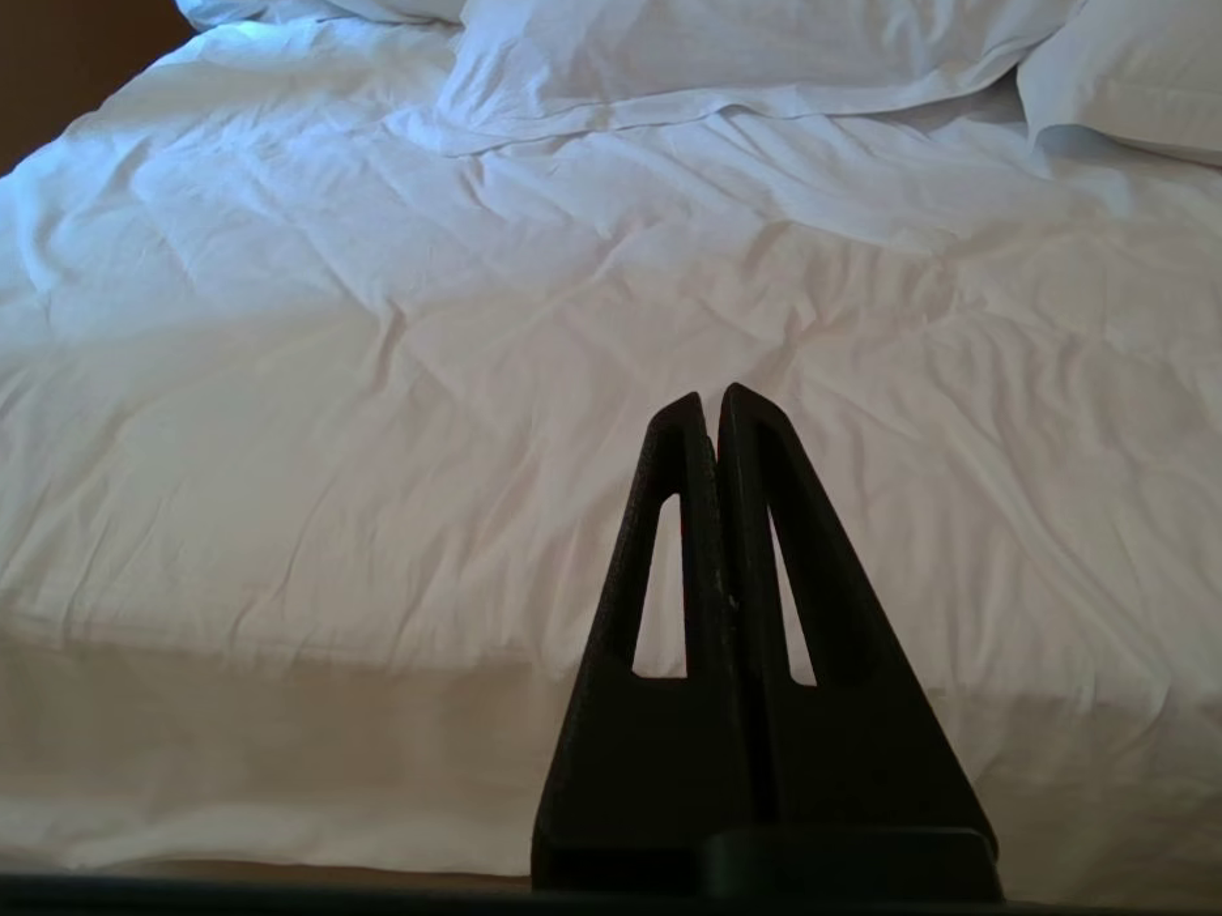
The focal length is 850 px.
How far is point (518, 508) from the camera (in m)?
0.540
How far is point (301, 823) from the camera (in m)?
0.626
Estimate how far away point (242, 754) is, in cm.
58.8
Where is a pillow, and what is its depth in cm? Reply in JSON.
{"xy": [611, 51], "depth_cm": 93.3}
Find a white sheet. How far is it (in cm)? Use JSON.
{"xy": [233, 397], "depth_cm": 62.1}
